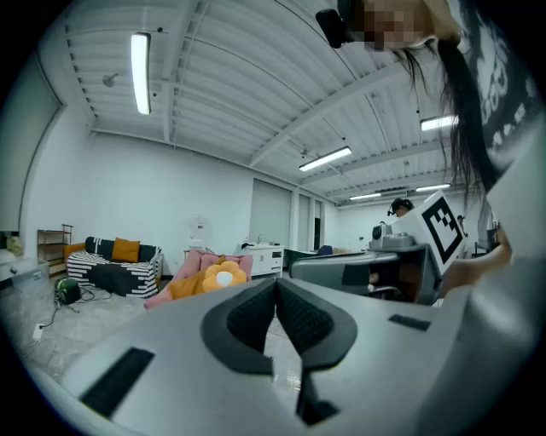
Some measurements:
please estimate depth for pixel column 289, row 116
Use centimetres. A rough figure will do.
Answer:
170
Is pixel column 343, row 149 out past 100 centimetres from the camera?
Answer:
yep
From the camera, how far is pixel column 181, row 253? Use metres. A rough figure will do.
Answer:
2.10
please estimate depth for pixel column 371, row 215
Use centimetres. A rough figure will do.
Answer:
422
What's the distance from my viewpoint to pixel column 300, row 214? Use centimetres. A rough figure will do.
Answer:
448
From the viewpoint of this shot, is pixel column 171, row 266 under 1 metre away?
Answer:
nope
